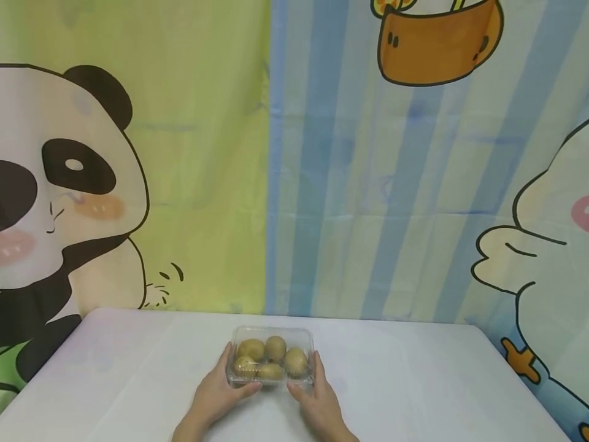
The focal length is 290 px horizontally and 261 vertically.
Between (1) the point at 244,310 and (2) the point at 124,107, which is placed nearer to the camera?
(2) the point at 124,107

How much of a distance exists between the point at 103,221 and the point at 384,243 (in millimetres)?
616

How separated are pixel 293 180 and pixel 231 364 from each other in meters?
0.413

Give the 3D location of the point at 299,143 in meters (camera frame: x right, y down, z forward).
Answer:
(0.008, -0.156, 0.528)

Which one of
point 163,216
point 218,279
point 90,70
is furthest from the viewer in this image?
point 218,279

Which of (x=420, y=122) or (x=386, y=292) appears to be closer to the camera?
(x=420, y=122)

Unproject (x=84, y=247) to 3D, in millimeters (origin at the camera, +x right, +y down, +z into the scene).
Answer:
(-471, 66, 610)

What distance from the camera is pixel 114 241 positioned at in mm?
620

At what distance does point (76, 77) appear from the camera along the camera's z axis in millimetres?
476

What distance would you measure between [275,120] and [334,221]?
253mm

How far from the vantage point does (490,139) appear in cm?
57.6

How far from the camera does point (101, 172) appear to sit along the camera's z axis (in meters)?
0.556

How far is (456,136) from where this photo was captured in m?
0.575

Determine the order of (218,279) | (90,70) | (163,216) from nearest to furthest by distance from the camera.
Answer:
(90,70) < (163,216) < (218,279)

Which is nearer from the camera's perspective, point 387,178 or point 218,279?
point 387,178

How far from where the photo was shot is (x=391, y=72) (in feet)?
1.586

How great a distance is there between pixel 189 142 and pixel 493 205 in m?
0.638

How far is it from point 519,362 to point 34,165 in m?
1.066

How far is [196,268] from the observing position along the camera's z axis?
2.180 feet

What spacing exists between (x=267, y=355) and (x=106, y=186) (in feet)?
1.677

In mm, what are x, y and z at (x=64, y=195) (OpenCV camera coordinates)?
(-478, -60, 564)

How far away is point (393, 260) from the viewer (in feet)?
2.222

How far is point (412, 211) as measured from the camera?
24.49 inches
